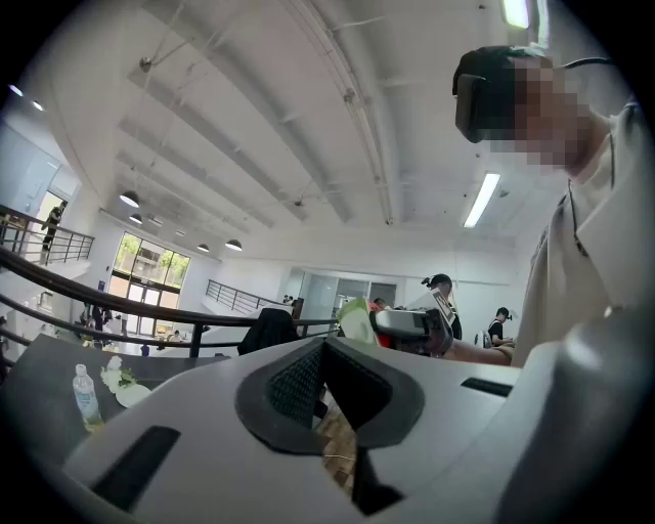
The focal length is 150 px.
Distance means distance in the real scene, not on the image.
dist point <259, 130> to point <239, 306>	16.4 feet.
camera-nearest of point <457, 215> and point <239, 306>	Point <457, 215>.
viewer distance to point <279, 332>	3.6 feet.
